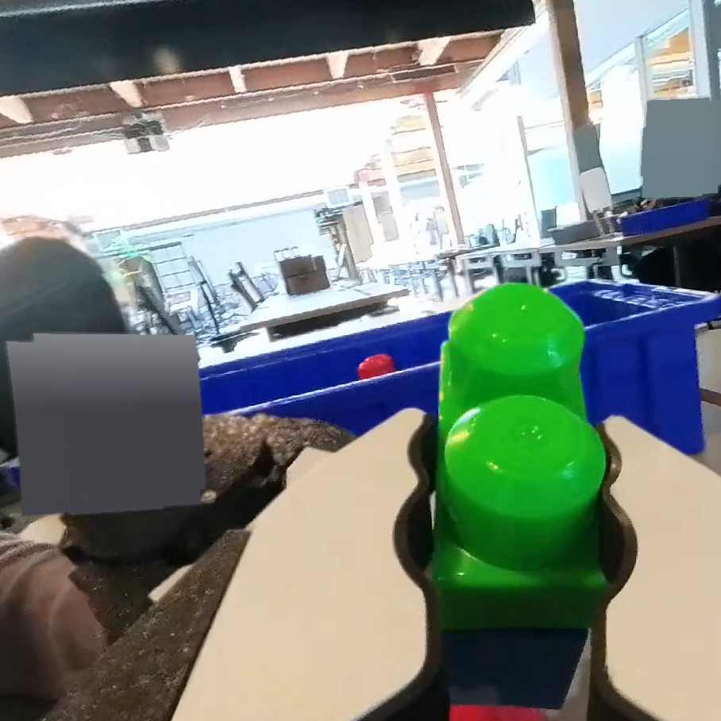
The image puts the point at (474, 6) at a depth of 17.5 feet.
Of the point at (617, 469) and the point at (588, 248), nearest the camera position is the point at (617, 469).
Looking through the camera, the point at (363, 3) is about 17.3 feet away.
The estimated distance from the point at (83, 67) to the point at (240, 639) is 18.9 feet.
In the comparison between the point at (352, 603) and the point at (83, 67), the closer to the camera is the point at (352, 603).
